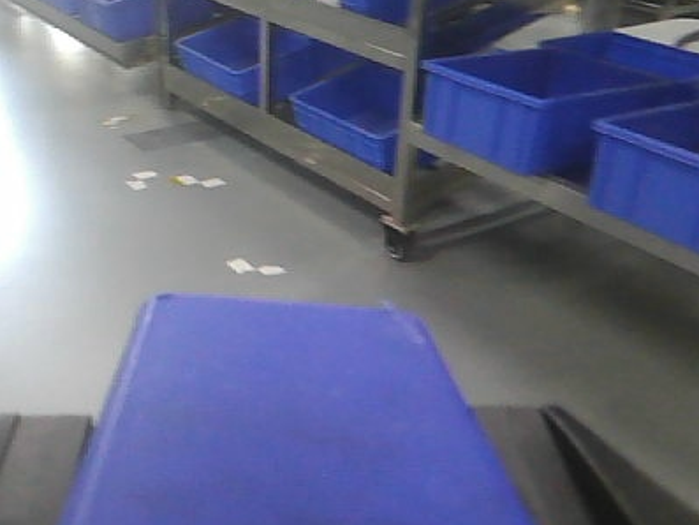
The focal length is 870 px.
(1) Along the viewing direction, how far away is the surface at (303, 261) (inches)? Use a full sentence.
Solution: The depth of the surface at (303, 261) is 88.0 inches.
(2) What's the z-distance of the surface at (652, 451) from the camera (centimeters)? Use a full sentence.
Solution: From where the picture was taken, the surface at (652, 451) is about 169.1 centimeters away.
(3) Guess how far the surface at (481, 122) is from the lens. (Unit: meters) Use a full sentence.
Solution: The surface at (481, 122) lies at roughly 1.721 meters from the camera.
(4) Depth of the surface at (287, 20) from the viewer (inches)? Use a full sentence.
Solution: The surface at (287, 20) sits 85.3 inches from the camera.
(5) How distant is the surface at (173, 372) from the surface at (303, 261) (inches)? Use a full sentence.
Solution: Measured in 3D, the distance from the surface at (303, 261) to the surface at (173, 372) is 84.1 inches.
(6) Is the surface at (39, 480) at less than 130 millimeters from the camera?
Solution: yes
